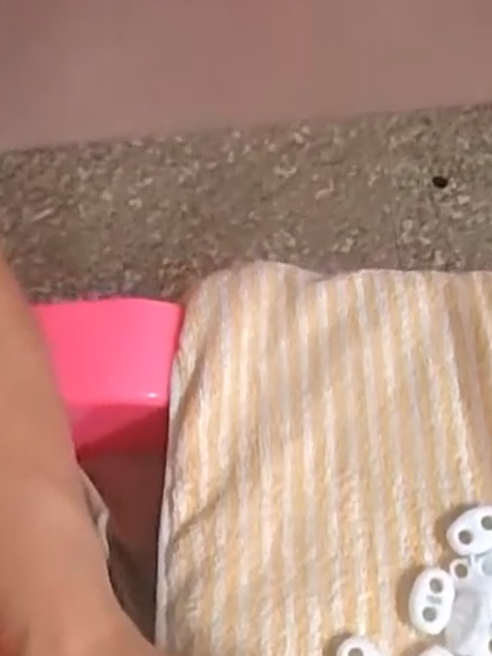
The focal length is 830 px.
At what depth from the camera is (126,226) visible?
964 millimetres

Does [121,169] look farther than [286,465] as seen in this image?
Yes

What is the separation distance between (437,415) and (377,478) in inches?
1.42

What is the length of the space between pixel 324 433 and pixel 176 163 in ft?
2.335

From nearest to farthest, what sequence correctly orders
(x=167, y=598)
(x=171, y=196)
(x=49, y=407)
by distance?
(x=49, y=407) < (x=167, y=598) < (x=171, y=196)

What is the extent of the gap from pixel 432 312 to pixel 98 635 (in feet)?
0.613

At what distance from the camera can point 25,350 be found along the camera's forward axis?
297mm

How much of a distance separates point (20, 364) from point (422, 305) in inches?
6.55

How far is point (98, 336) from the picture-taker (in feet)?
1.203

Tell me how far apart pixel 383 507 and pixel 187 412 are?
0.085 m

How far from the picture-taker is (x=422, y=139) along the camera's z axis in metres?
0.988

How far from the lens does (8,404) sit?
0.935ft

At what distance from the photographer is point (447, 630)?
0.963 feet

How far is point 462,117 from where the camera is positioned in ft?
3.299

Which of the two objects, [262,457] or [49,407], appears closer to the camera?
[49,407]

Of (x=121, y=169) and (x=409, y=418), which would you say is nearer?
(x=409, y=418)

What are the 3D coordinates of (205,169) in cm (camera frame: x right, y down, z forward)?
(-4.9, -19.0, 99.0)

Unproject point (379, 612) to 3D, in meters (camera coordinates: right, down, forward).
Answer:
(0.049, 0.104, 0.304)

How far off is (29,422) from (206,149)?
0.743 metres

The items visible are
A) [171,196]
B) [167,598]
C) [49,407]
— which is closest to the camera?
[49,407]

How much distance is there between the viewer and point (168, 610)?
31.4 centimetres

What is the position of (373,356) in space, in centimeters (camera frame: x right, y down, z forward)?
(5.3, 1.2, 34.2)

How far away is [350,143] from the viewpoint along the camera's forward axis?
3.215ft
